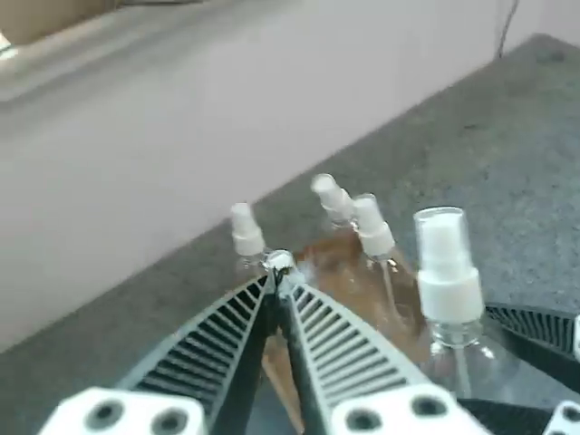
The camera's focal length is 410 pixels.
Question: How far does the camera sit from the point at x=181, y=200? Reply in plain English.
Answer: The depth is 0.496 metres.

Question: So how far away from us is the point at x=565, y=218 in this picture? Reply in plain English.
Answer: 0.393 metres or so.

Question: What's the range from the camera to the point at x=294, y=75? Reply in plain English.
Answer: Around 0.494 metres.

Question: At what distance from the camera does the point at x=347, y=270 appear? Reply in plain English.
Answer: It's about 0.416 metres away.

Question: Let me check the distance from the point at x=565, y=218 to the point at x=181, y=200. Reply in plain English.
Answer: Estimated: 0.409 metres.

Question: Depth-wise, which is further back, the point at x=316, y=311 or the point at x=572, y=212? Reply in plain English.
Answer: The point at x=572, y=212, by depth.

